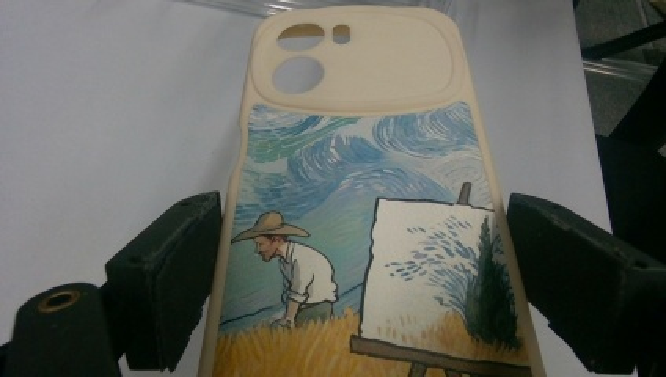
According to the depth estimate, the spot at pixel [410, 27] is 0.13 m from the camera.
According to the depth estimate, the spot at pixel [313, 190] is 0.09 m from the camera.
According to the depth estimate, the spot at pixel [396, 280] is 0.08 m from the camera.
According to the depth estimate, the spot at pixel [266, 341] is 0.07 m from the camera.
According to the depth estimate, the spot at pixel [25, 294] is 0.18 m from the camera.
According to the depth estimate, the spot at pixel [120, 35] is 0.28 m from the camera.
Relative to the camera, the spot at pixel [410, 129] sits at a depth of 0.10 m.
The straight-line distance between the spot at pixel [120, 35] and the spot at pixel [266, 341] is 0.30 m.
